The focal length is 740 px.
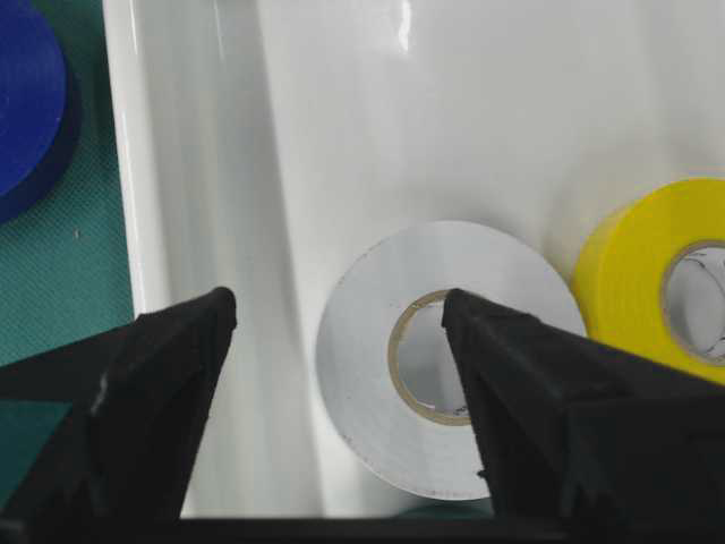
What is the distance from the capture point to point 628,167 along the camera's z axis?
239 mm

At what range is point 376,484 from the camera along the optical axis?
0.703ft

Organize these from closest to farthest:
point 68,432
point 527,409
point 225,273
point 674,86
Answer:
point 68,432 → point 527,409 → point 225,273 → point 674,86

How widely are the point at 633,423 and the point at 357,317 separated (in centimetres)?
13.9

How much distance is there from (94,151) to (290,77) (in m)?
0.064

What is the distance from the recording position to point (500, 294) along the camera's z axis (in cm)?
21.9

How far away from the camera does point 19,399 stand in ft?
0.292

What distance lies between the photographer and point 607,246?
196mm

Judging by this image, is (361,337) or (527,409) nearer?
(527,409)

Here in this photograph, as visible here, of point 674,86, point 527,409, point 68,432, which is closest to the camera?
point 68,432

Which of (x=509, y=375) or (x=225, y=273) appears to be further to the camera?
(x=225, y=273)

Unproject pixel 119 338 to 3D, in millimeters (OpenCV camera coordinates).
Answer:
(-37, 9, 115)

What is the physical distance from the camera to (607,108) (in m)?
0.241

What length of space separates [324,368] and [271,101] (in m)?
0.085

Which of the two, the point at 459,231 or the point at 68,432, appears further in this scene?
the point at 459,231

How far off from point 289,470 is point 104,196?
9.8cm

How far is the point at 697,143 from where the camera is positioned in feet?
0.798

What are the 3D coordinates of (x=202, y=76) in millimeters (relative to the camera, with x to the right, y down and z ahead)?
(-45, -60, 216)

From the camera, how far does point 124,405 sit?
0.315 feet

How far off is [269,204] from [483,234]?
6.5 cm

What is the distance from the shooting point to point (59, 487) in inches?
3.11

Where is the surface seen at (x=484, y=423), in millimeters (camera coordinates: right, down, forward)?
(23, 25, 131)
